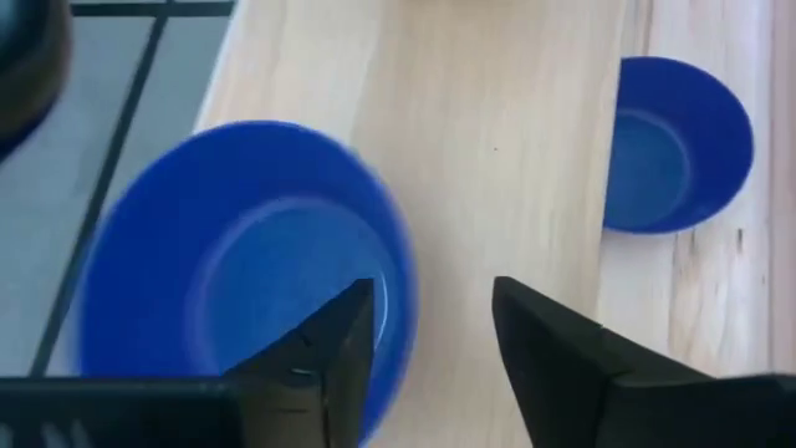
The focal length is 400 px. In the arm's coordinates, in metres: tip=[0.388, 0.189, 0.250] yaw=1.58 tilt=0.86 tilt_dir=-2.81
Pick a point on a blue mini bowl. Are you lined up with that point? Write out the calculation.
Blue mini bowl: pixel (236, 269)
Going straight down, the gripper lands at: (475, 334)
Offset right in the image ≈ -0.087 m
Offset up in the image ≈ 0.025 m
Image right, in the arm's axes = (cos(yaw), sin(yaw)) = (cos(1.58), sin(1.58)) = (-0.009, 1.000)
Image up, in the arm's axes = (-sin(yaw), cos(yaw)) = (-1.000, -0.009)
Move = offset right × image right + offset up × image up = -0.087 × (-0.009, 1.000) + 0.025 × (-1.000, -0.009) = (-0.024, -0.087) m
Target = tip + move = (0.388, 0.189) + (-0.024, -0.087) = (0.364, 0.102) m
Length of the move = √((-0.024)² + (-0.087)²) = 0.090 m
Lined up (within 0.02 m)? 0.090 ≥ 0.02, so no
